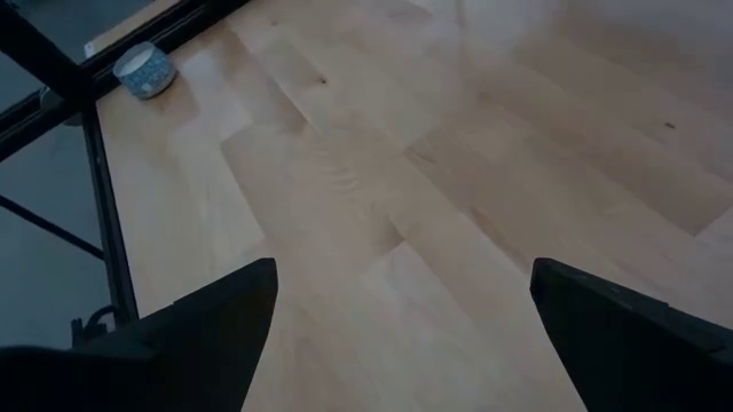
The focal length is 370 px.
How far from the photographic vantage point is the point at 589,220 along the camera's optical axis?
0.233 meters

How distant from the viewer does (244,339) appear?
0.083m

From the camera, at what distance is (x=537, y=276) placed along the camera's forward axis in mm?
103

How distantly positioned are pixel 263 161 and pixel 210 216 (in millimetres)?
69

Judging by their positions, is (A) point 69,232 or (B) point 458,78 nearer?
(B) point 458,78

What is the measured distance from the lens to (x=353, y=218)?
284 millimetres

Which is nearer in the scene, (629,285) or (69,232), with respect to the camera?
(629,285)

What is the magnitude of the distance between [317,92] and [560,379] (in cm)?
31.4

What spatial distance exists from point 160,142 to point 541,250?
0.393 metres

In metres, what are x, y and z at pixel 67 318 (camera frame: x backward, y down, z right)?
(-0.315, 0.096, -0.260)

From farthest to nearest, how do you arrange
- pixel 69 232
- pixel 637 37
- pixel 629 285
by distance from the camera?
pixel 69 232, pixel 637 37, pixel 629 285

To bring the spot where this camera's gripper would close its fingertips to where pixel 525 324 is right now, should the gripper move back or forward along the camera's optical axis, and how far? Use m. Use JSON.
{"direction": "forward", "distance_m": 0.104}

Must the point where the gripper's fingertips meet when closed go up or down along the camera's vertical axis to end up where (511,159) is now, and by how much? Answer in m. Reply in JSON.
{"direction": "up", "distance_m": 0.053}

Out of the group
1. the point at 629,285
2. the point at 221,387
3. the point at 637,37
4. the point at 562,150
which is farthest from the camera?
the point at 637,37

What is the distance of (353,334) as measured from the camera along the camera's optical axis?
0.239m

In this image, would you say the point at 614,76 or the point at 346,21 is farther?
the point at 346,21

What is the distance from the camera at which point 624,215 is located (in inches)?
9.00

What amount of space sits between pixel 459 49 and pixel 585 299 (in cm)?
31.6

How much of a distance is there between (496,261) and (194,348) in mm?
205

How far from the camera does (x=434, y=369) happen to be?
0.706ft

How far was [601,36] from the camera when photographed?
0.307m

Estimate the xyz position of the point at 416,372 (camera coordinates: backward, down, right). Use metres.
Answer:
(-0.217, 0.097, 0.027)

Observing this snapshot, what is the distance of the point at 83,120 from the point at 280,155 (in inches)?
13.14

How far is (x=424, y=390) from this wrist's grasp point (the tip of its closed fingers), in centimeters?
13.5

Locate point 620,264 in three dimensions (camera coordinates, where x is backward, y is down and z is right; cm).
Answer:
(-21.5, 3.4, 14.6)

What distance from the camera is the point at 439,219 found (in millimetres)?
263

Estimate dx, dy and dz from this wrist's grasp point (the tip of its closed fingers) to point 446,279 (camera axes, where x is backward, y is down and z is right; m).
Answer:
(-0.131, 0.028, 0.039)
